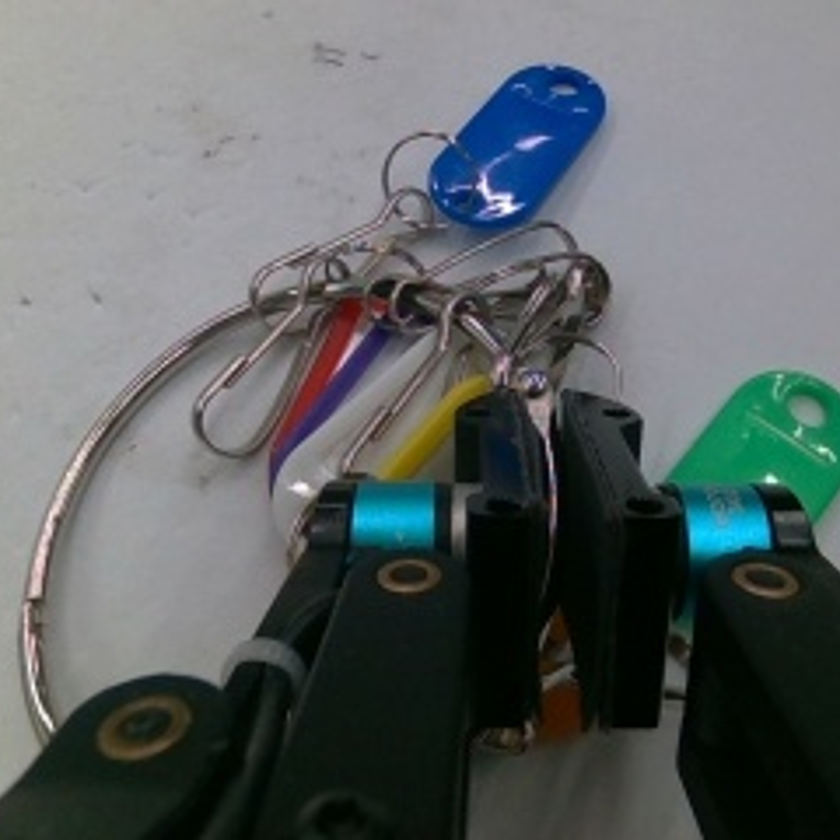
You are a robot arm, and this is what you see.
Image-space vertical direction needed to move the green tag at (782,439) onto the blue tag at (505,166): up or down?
up
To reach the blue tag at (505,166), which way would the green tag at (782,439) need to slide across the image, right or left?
left
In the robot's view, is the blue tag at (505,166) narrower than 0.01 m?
No.
